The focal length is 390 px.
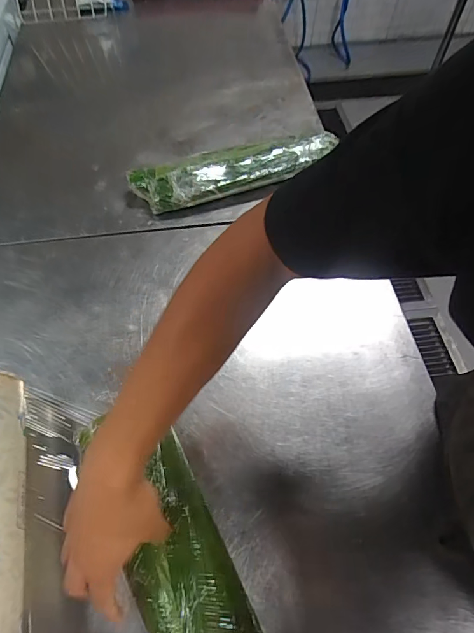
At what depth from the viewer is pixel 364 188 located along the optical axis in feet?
0.997

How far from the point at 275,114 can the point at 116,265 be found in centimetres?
52.8

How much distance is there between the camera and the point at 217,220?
72.1cm

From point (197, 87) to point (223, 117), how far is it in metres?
0.251

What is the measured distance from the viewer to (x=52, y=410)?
46.4 cm

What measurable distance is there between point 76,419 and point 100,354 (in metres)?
0.107

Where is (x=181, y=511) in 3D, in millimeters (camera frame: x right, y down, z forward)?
(-58, 202, 390)

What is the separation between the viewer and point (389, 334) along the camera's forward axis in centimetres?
56.9

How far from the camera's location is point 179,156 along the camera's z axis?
0.783 meters

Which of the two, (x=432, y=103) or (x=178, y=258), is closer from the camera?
(x=432, y=103)

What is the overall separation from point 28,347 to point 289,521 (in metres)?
0.424

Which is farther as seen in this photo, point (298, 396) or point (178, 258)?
point (178, 258)

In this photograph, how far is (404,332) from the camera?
0.572m

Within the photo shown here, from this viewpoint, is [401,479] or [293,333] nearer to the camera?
[401,479]

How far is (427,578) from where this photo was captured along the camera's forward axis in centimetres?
40.4

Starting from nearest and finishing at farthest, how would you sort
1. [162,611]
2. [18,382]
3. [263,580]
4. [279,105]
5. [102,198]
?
[162,611] → [263,580] → [18,382] → [102,198] → [279,105]

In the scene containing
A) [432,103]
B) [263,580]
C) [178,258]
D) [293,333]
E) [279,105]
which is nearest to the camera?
[432,103]

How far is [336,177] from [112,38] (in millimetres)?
1254

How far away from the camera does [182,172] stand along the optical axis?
0.690 meters

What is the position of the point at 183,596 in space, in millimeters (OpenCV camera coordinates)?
(-49, 256, 341)

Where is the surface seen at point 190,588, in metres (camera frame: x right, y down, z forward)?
(-0.043, 0.251, 0.345)

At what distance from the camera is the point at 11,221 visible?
2.301 feet

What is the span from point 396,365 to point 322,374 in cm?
10.3
